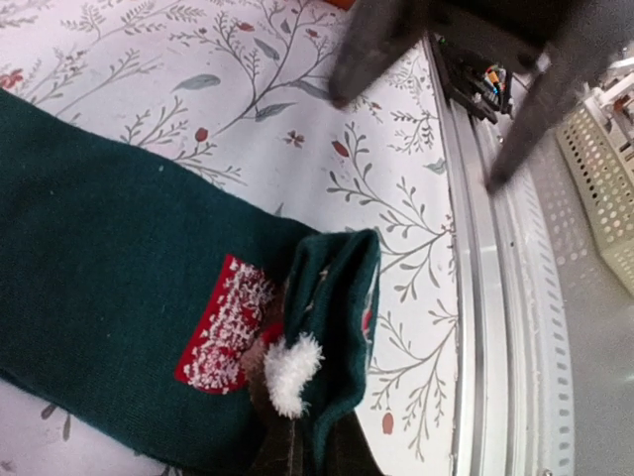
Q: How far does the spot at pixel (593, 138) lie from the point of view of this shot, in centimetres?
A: approximately 36.9 centimetres
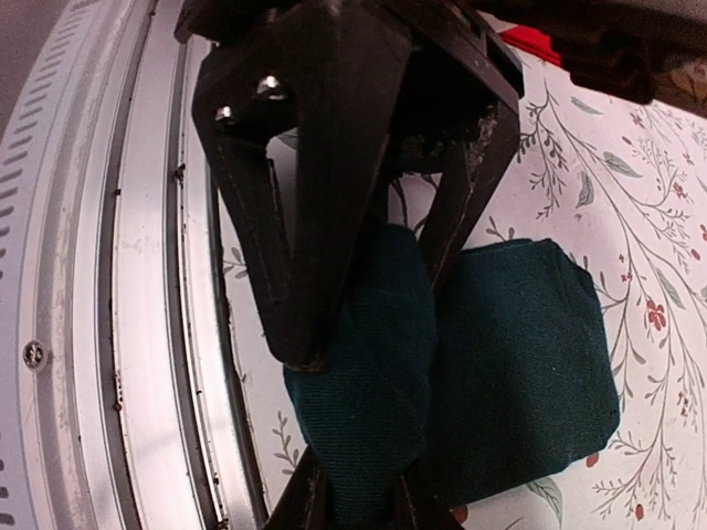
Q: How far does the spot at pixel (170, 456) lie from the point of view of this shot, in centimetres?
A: approximately 10.0 centimetres
